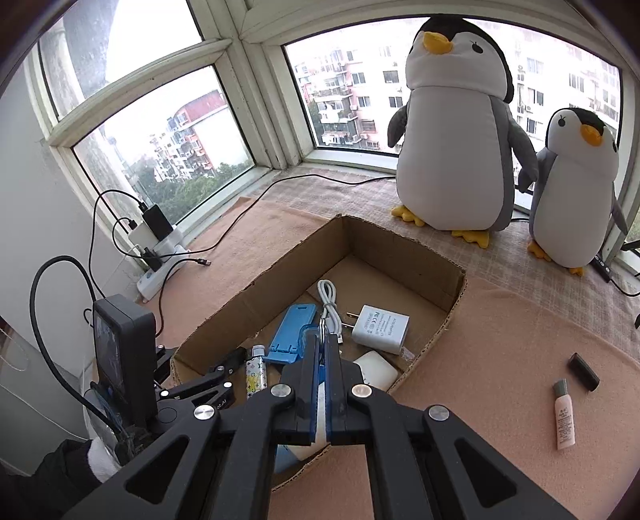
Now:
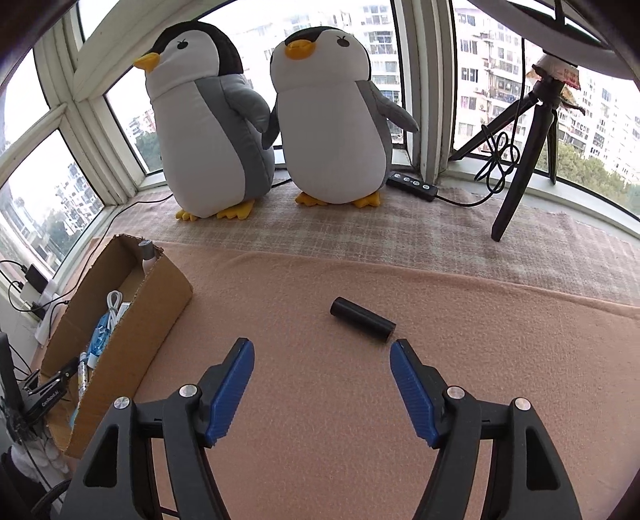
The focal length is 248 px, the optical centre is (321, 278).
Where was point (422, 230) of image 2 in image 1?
[605, 308]
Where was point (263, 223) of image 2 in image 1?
[503, 260]
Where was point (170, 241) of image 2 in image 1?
hidden
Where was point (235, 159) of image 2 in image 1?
[500, 191]
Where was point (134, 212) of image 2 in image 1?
[305, 184]
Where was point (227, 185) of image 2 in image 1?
[483, 211]
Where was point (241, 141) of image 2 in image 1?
[508, 176]
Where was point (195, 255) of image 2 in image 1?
hidden
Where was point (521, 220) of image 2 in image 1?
out of view
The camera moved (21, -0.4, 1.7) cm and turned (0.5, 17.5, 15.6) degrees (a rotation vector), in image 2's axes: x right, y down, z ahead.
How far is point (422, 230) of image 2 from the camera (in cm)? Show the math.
In image 1: (605, 308)
Lens distortion: too large to triangulate
Depth ≈ 24.4 cm
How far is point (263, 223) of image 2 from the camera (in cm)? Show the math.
In image 1: (503, 260)
Lens distortion: too large to triangulate
Depth ≈ 30.0 cm
